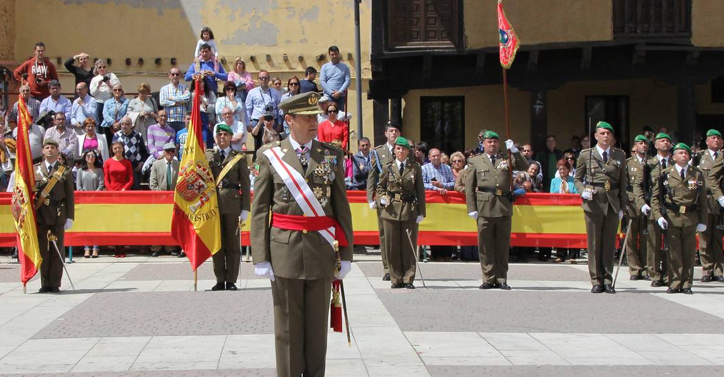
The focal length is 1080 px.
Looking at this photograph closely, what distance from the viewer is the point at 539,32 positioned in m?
22.4

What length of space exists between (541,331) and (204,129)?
32.5ft

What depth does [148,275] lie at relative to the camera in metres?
14.6

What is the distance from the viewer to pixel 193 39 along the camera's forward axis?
83.7 feet

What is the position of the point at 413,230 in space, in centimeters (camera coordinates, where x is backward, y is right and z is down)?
(-1359, 64, 53)

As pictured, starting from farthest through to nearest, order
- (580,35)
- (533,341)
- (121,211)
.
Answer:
(580,35) → (121,211) → (533,341)

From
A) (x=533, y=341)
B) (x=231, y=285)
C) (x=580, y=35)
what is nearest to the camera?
(x=533, y=341)

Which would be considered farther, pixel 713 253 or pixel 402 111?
pixel 402 111

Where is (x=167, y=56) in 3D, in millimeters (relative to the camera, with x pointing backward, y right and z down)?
(-25638, -4665, -3158)

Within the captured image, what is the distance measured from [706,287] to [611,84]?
10843 millimetres

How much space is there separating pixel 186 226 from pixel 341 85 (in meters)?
7.49

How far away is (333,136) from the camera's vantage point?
58.3 feet

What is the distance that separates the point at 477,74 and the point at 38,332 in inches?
568

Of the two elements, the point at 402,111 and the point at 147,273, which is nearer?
the point at 147,273

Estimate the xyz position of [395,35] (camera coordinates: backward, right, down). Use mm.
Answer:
(-22398, 689, -3166)

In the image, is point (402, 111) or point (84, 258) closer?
point (84, 258)

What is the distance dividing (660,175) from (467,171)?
7.81ft

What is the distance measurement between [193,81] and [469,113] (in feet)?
23.8

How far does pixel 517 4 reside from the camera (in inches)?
881

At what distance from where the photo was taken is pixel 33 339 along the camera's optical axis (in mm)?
9518

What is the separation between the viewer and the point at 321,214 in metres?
7.04

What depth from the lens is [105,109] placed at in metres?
19.2

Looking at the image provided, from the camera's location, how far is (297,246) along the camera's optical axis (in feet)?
22.8
